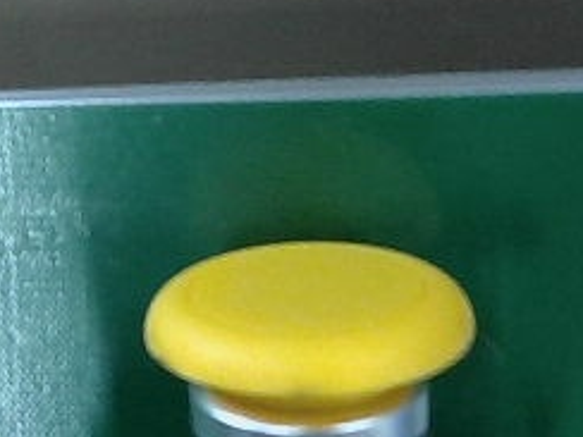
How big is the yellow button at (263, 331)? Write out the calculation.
True span ≈ 4.2 cm
Endpoints: (146, 331), (474, 331)
Span in pixels = 474 - 146 = 328 px
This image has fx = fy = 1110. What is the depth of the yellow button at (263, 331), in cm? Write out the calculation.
Depth = focal length * true span / span in pixels = 1110 * 4.2 / 328 = 14.2 cm
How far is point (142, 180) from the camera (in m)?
0.154
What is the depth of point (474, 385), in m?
0.156
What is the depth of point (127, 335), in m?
0.160
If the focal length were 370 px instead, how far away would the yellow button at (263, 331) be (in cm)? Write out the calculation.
Depth = focal length * true span / span in pixels = 370 * 4.2 / 328 = 4.7 cm
